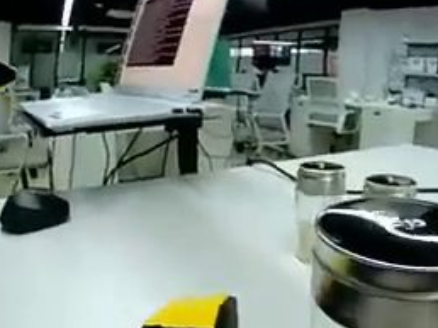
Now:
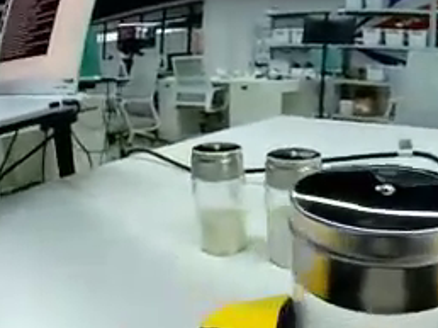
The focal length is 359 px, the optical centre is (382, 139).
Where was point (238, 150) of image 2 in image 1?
[341, 170]
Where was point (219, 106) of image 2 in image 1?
[351, 128]
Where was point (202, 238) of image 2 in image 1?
[297, 246]
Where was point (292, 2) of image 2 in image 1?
[428, 32]
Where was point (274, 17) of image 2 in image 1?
[409, 46]
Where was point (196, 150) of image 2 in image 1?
[302, 166]
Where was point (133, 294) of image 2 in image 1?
[219, 284]
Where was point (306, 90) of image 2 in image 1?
out of view
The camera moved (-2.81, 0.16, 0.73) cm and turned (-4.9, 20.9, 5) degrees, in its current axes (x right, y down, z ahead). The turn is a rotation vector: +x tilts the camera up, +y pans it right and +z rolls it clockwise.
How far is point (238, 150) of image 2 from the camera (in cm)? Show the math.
Same point in image 1: (341, 170)
Lens distortion: too large to triangulate
Depth: about 27.7 cm
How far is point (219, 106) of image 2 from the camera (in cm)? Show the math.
Same point in image 1: (351, 128)
Lens distortion: too large to triangulate
Depth: about 345.0 cm
